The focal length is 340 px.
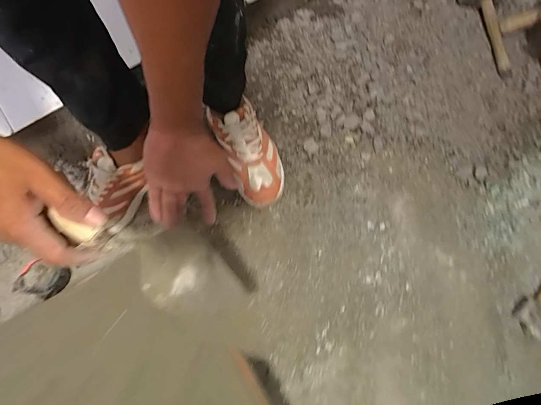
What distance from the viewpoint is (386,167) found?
0.743 m

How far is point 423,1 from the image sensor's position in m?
0.940

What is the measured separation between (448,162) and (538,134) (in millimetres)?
238

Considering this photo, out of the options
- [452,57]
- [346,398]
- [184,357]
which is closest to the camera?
[184,357]

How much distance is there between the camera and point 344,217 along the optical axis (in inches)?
27.43

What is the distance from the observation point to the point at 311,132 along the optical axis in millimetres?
782

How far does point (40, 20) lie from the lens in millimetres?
411

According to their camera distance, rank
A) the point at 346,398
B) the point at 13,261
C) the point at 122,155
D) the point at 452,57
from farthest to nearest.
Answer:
the point at 452,57, the point at 13,261, the point at 122,155, the point at 346,398

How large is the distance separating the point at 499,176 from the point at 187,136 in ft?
2.199

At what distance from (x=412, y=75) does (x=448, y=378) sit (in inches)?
26.93

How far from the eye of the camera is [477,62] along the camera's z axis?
841 mm

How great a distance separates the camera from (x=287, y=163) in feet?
2.473

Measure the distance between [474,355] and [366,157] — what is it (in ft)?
1.421

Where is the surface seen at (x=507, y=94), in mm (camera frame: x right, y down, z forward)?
(584, -266, 804)

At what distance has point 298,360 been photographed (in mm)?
596

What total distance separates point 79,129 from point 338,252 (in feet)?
2.156

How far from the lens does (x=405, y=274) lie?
0.638 meters

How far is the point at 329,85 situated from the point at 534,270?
605mm

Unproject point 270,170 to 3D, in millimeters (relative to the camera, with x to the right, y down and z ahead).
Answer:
(2, -65, 692)

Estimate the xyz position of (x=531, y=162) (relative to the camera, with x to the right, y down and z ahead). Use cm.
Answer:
(59.1, -9.0, 73.6)

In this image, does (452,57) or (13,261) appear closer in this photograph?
(13,261)

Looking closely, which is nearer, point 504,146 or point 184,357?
point 184,357

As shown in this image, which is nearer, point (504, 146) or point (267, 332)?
point (267, 332)
